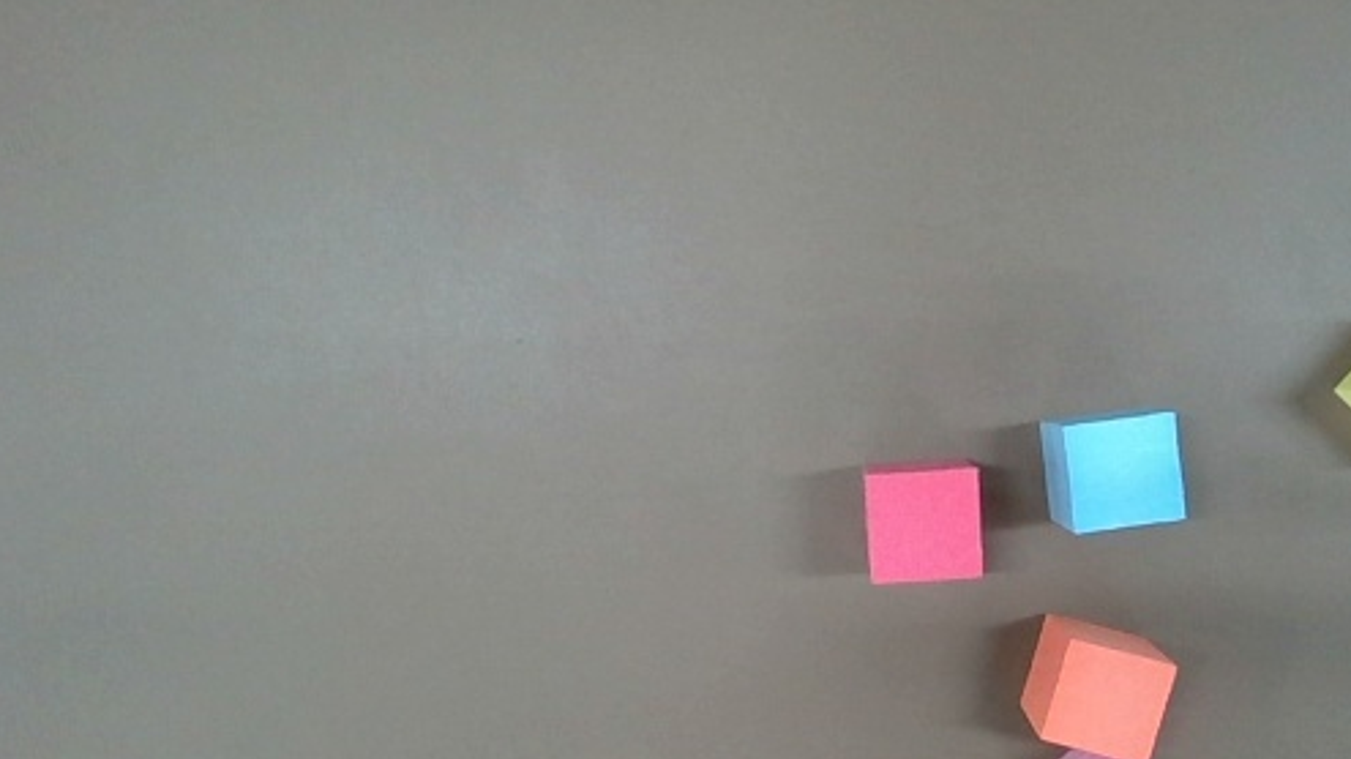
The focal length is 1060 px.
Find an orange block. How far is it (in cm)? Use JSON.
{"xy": [1095, 692], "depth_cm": 58.1}
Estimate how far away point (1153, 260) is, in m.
0.618
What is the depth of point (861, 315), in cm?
62.0
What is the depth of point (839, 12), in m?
0.602
